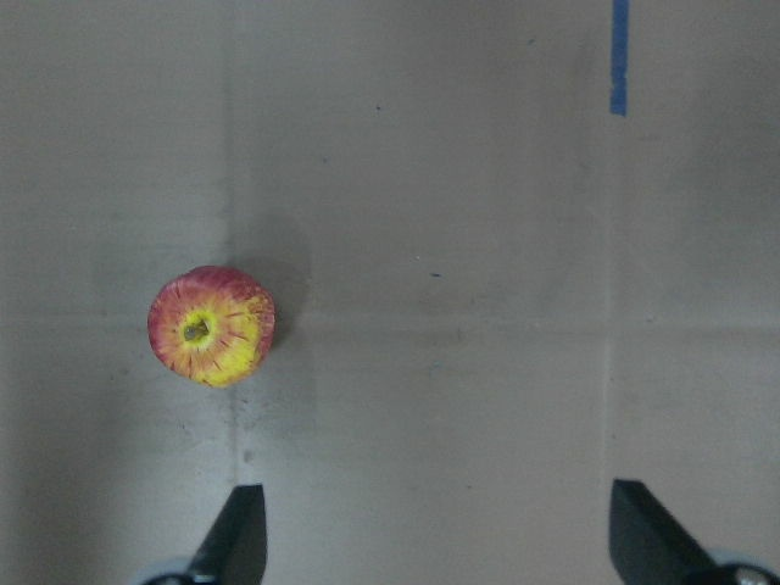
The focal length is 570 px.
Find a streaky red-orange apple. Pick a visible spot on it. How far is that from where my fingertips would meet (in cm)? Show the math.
Where the fingertips would meet: pixel (434, 498), depth ~ 16.0 cm
Streaky red-orange apple: pixel (212, 317), depth ~ 31.3 cm
Forward = object depth - fingertip depth = 31.3 - 16.0 = 15.3 cm
Right of the fingertips ~ -11.1 cm
Down from the fingertips ~ -4.5 cm
Total distance = sqrt(forward**2 + right**2 + down**2) = sqrt(15.3**2 + (-11.1)**2 + (-4.5)**2) = 19.4 cm
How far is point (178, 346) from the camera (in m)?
0.32
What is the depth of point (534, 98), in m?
0.36
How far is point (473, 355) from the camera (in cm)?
37.1
